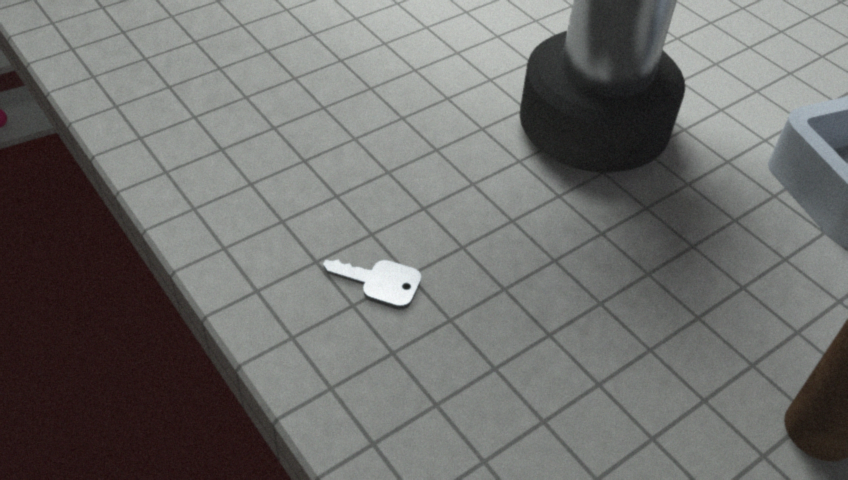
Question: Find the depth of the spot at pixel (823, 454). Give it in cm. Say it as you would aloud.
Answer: Thirty centimetres.

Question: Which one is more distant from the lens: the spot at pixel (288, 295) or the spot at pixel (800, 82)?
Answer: The spot at pixel (800, 82).

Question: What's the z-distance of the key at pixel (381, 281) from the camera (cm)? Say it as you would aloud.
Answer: Thirty-five centimetres.

